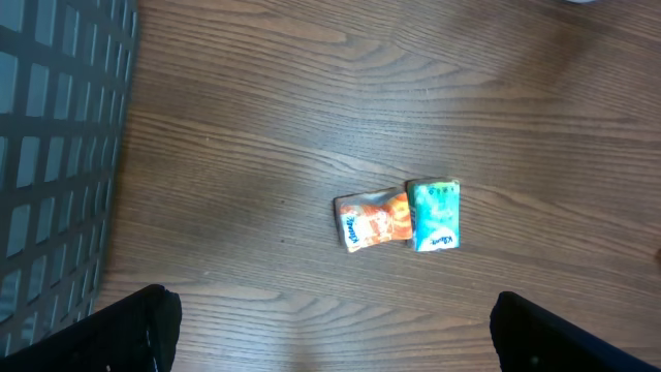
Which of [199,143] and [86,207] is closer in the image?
[86,207]

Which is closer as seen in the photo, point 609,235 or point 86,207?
point 86,207

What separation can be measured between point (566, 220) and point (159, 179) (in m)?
0.472

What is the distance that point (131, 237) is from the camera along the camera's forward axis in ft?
1.113

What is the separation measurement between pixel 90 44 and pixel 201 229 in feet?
0.630

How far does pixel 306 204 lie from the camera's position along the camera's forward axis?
14.20 inches

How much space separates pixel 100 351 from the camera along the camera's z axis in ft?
0.223

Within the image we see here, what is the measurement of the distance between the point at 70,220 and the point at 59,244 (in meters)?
0.017

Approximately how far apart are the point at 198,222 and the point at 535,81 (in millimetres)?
406

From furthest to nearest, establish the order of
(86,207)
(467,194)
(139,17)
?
1. (467,194)
2. (139,17)
3. (86,207)

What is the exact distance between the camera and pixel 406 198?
1.149 feet

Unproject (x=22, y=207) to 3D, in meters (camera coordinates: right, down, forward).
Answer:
(-0.162, 0.010, 0.173)

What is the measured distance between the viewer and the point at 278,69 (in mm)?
339

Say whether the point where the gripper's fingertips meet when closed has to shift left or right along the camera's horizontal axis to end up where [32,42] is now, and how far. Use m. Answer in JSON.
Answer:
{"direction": "left", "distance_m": 0.142}

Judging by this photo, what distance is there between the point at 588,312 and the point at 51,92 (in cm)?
59.0

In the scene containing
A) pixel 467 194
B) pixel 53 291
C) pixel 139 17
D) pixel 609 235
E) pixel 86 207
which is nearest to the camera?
pixel 53 291

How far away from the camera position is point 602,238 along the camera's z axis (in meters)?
0.423

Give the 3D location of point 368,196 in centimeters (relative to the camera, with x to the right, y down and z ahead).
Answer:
(3.9, 1.0, 36.7)

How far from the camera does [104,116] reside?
0.260 metres

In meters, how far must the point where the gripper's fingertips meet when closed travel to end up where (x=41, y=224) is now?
0.198

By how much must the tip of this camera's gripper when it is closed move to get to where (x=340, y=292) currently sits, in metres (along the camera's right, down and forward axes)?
(0.010, 0.086, 0.284)

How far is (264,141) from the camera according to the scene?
13.63 inches

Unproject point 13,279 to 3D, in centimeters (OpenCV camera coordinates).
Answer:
(-17.0, 4.9, 17.8)

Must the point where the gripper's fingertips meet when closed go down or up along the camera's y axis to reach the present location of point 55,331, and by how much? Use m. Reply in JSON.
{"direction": "down", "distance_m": 0.069}

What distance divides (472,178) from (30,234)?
38.8cm

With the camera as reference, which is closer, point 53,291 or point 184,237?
point 53,291

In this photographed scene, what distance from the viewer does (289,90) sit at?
1.128 feet
